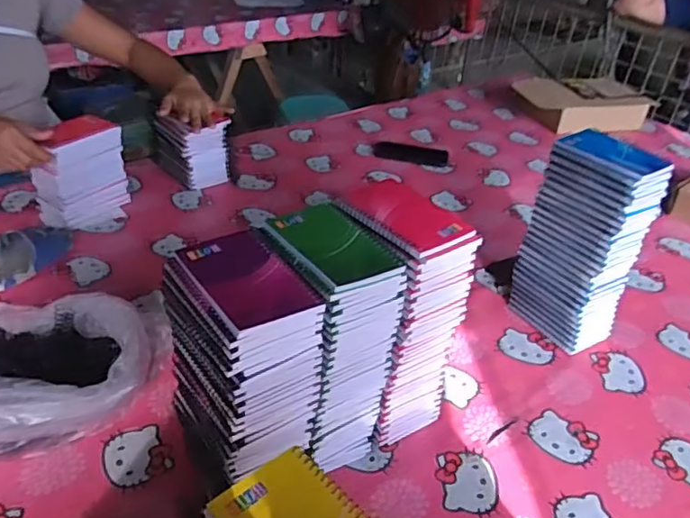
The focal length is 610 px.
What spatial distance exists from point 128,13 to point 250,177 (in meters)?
1.565

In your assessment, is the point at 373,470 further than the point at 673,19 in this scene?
No

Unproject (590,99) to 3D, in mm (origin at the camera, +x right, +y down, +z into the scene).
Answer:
(691, -448, 1723)

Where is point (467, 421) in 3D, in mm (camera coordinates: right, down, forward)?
(159, 212, 789)

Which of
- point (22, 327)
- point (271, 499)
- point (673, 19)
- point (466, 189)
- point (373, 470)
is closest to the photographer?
point (271, 499)

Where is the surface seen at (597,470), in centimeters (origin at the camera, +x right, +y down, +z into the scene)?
(31.2, 26.1, 74.5)

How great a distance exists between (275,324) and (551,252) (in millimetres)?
546

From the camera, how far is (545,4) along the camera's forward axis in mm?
2035

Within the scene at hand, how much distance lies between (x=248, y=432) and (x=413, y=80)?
7.204 ft

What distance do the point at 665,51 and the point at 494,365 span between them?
1360 mm

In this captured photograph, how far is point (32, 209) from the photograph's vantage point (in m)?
1.176

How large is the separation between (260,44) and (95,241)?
1.830 m

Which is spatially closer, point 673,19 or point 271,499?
point 271,499

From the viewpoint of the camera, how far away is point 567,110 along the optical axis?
165.7 centimetres

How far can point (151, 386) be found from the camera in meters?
0.788

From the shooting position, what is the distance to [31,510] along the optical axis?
2.109 feet

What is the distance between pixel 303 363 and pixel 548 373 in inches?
19.00

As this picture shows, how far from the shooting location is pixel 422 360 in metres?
0.697

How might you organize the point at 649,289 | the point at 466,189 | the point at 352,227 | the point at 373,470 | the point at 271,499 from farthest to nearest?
the point at 466,189
the point at 649,289
the point at 373,470
the point at 352,227
the point at 271,499

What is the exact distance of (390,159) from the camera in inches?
56.73

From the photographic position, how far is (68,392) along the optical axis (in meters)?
0.677

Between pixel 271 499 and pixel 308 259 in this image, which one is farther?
pixel 308 259

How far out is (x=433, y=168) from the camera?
1419 millimetres
